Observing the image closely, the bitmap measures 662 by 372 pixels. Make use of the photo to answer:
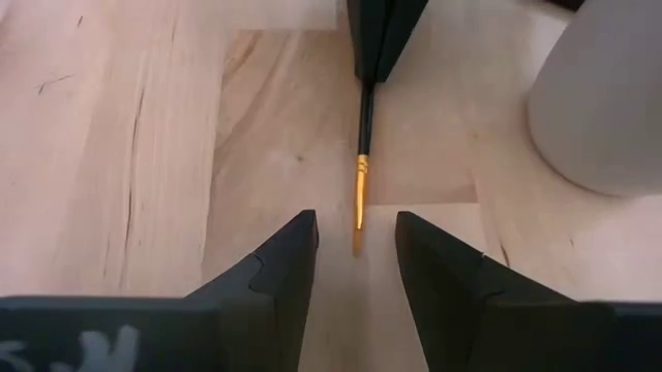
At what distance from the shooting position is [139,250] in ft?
0.343

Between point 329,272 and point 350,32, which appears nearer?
point 329,272

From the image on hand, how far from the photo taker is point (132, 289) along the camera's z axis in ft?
0.330

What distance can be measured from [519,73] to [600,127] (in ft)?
0.158

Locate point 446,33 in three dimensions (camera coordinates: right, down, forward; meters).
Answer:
(0.050, -0.065, 0.141)

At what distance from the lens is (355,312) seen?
0.100m

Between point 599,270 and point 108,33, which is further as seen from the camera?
point 108,33

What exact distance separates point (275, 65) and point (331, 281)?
0.085 metres

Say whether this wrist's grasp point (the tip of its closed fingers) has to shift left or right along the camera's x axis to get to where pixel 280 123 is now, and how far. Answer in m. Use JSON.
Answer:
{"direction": "left", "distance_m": 0.028}

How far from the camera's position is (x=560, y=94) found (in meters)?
0.106

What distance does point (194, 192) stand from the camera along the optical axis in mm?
112

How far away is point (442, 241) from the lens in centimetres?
8.2

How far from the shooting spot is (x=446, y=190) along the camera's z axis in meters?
0.115

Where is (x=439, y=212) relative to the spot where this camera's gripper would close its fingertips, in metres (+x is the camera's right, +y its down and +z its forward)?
(0.027, -0.010, 0.003)

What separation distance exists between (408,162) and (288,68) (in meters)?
0.060

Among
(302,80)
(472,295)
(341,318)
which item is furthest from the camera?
(302,80)

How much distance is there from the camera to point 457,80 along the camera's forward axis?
5.22 inches

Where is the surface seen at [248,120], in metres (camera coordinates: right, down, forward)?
(-0.029, -0.025, 0.123)

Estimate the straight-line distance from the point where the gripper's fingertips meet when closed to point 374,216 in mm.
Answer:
10

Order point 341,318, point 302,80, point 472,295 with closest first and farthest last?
point 472,295
point 341,318
point 302,80

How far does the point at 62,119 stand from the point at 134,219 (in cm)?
5.0

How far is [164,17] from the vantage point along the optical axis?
5.48 inches

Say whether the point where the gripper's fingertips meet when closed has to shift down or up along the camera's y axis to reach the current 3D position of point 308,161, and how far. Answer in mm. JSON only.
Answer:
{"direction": "up", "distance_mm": 28}

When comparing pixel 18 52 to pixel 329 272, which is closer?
pixel 329 272

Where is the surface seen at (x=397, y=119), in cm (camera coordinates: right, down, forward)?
(2.6, -2.5, 12.5)

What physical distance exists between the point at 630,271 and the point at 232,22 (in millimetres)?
172

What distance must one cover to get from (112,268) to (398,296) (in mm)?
89
